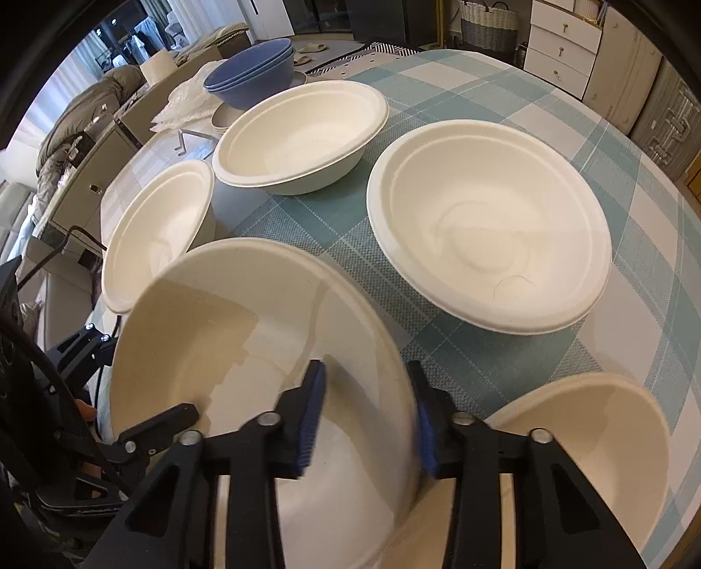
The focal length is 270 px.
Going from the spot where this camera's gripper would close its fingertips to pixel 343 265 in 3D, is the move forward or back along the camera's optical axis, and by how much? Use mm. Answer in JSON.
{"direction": "forward", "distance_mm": 44}

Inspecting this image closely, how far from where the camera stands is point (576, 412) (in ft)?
0.316

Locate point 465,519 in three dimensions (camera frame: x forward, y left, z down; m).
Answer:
(0.042, -0.022, 0.047)

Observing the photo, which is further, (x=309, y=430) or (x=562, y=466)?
(x=309, y=430)

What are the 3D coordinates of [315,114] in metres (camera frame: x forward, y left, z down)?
(0.201, 0.044, -0.175)

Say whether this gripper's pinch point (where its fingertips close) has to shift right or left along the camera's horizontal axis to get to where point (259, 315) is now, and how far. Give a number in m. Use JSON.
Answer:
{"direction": "left", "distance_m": 0.062}

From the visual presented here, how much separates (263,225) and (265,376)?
0.383ft

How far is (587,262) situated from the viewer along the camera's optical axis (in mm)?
109

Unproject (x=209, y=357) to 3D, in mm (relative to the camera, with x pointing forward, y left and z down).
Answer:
(157, 103, 36)

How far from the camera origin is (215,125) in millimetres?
381

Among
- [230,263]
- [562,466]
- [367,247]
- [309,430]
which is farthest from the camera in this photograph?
[367,247]

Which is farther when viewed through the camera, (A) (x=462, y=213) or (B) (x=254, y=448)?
(A) (x=462, y=213)

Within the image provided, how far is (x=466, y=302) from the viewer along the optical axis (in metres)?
0.104

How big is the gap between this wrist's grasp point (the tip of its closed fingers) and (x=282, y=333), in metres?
0.054

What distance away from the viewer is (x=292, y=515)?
11.8cm

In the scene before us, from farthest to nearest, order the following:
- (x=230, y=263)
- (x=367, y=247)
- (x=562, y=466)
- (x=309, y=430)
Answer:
(x=367, y=247)
(x=230, y=263)
(x=309, y=430)
(x=562, y=466)

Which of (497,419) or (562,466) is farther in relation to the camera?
(497,419)

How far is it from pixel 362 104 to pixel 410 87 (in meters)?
0.127

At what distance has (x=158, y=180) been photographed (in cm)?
17.9

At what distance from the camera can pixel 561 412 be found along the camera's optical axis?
0.315 ft

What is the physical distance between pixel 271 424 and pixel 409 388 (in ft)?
0.168

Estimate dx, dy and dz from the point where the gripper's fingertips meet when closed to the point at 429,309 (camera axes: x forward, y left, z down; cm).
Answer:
(2.6, -3.8, -3.3)

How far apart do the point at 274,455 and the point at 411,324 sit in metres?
0.109

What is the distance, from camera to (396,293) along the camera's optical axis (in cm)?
16.2

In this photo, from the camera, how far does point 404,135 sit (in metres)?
0.142

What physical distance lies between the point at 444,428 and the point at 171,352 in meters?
0.175

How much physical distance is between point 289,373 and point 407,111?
262 millimetres
